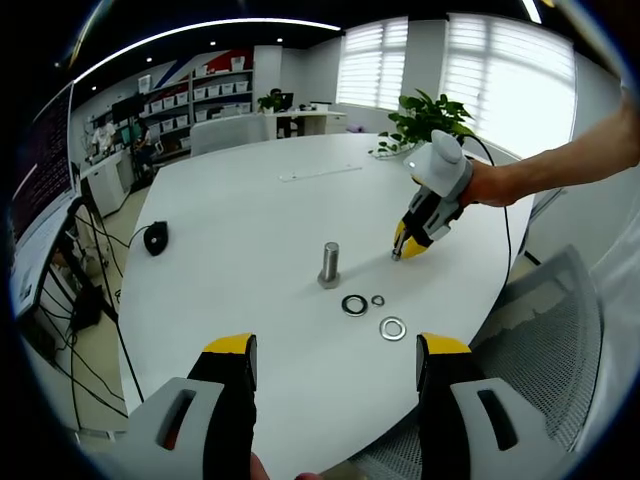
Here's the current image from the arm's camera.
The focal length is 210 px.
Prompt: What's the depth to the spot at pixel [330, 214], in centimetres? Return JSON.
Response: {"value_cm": 45.5}

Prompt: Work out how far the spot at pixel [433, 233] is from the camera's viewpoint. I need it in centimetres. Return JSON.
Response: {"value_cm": 28.0}

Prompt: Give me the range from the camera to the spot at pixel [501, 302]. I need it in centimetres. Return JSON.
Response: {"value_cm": 28.1}

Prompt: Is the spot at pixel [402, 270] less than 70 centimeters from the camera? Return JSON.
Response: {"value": true}

